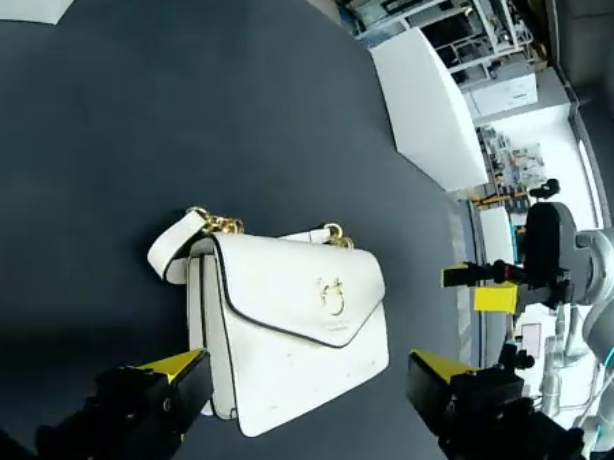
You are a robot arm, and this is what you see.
estimated 3D distance, the bag located at (288, 326) to the spot at pixel (205, 133) (millimeters) = 186
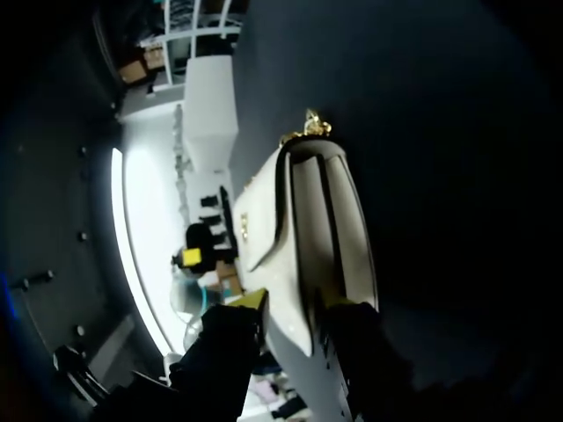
estimated 3D distance, the spot at pixel (357, 146) to the bag located at (325, 229) (millimeters) = 56
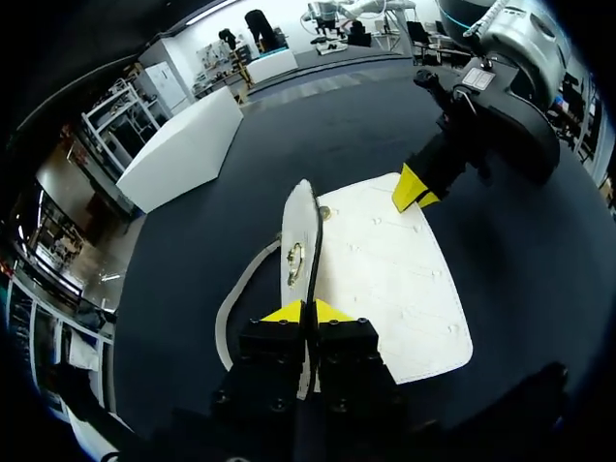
estimated 3D distance, the spot at pixel (157, 336) to the pale strap located at (239, 289) (millimeters) = 191
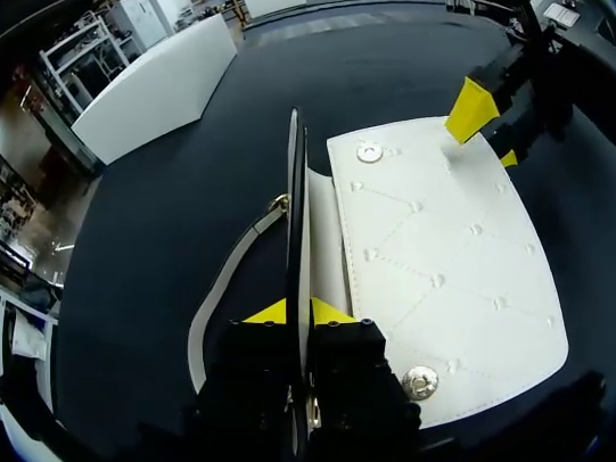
estimated 3D distance, the spot at pixel (407, 381) to the pale strap located at (220, 291) (millimeters) = 167
